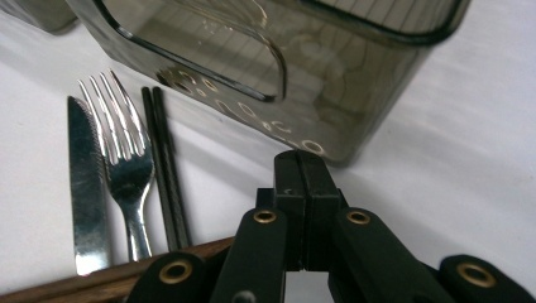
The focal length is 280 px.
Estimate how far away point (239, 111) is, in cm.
12.6
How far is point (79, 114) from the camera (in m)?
0.142
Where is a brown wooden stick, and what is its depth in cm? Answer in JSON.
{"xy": [94, 283], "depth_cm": 8.4}
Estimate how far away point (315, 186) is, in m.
0.077
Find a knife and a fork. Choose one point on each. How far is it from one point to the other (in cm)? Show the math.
Knife: pixel (85, 190), depth ~ 12.4 cm
Fork: pixel (127, 157), depth ~ 13.0 cm
Offset across the image ~ 2.2 cm
Depth offset = 13.0 - 12.4 = 0.6 cm
Straight-line distance = sqrt(offset across the image**2 + depth offset**2) = sqrt(2.2**2 + 0.6**2) = 2.3 cm
